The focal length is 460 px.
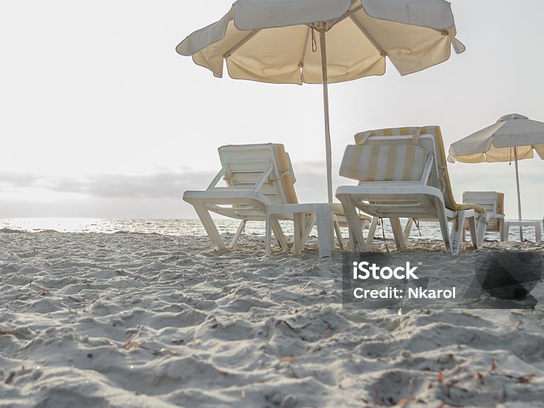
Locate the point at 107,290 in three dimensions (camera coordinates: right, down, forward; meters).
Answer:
(-1.08, 0.56, 3.04)

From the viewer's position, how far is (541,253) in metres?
4.48

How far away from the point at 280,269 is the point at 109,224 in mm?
29635

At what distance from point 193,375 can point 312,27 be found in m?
4.46

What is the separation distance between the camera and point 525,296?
2694mm

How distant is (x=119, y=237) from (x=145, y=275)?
5189 millimetres

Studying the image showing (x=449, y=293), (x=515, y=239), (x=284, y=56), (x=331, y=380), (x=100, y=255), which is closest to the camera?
(x=331, y=380)

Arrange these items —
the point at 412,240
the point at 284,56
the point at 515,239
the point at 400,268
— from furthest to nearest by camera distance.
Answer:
1. the point at 515,239
2. the point at 412,240
3. the point at 284,56
4. the point at 400,268

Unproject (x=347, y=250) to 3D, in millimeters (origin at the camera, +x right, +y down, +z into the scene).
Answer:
(859, 524, 5275)

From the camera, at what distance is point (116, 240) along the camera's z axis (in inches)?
299

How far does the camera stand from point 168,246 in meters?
6.31

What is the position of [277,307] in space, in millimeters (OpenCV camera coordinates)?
(31, 554, 2503)

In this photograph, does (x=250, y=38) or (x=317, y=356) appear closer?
(x=317, y=356)

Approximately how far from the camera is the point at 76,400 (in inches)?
57.4

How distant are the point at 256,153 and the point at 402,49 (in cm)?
222

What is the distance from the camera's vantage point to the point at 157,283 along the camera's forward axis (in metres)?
3.31

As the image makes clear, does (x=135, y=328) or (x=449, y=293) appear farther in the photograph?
(x=449, y=293)

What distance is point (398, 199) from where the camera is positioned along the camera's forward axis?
431 cm

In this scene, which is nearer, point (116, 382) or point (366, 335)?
point (116, 382)

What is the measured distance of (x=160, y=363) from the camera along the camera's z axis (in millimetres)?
1679

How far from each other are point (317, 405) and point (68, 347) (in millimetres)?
1094

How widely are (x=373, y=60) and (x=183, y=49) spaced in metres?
2.70

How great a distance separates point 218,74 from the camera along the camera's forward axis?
582 centimetres
